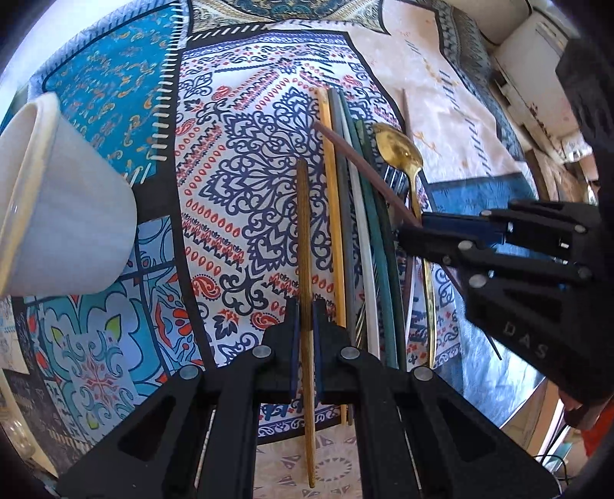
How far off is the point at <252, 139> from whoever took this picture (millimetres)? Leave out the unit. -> 139
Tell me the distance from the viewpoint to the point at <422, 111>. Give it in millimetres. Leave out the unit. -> 170
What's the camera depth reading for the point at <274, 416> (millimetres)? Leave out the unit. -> 115
